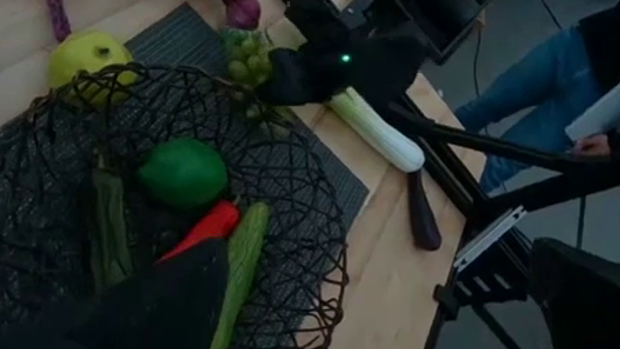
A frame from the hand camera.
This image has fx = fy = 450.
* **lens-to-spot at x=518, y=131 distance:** 1.60 metres
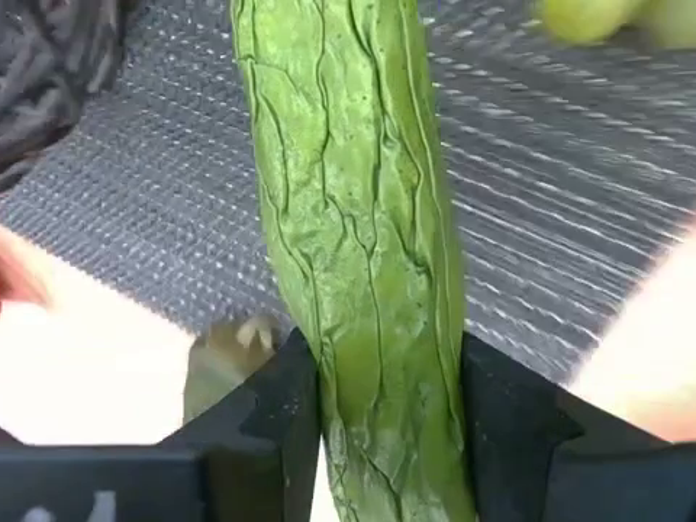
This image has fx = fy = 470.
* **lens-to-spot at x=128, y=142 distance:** 0.19 metres
